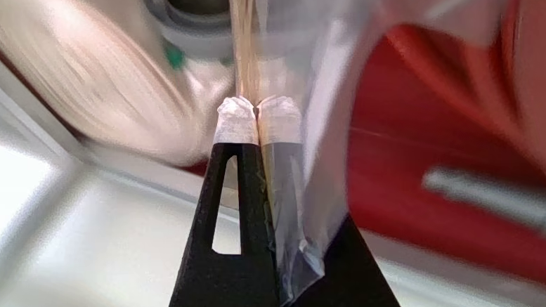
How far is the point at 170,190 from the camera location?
1.709 ft

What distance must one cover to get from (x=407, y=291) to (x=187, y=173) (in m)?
0.263

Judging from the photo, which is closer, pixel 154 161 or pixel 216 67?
pixel 216 67

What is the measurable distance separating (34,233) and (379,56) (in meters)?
0.449

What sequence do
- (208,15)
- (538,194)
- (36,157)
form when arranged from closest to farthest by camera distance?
(208,15) < (538,194) < (36,157)

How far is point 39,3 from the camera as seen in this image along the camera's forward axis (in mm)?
351

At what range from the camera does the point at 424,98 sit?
0.500 metres

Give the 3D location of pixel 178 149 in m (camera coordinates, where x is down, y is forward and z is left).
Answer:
(-0.005, 0.516, 0.111)

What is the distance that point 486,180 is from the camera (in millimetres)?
463

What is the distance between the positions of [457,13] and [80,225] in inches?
18.61

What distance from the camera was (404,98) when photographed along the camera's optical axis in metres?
0.510

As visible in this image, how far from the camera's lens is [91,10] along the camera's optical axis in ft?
1.108

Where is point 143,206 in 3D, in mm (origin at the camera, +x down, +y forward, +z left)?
(64, 546, 161)

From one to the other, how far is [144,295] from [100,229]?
102 mm

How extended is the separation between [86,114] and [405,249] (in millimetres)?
380

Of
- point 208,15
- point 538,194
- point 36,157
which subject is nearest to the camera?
point 208,15

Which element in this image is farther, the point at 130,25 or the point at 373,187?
the point at 373,187

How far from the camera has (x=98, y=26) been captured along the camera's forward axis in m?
0.349

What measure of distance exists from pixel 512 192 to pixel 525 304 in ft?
0.327

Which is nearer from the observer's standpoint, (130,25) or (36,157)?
(130,25)

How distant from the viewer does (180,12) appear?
0.346 m

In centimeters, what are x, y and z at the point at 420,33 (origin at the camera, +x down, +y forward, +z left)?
(-8.2, 31.5, -9.9)

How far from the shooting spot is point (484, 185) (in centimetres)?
46.1
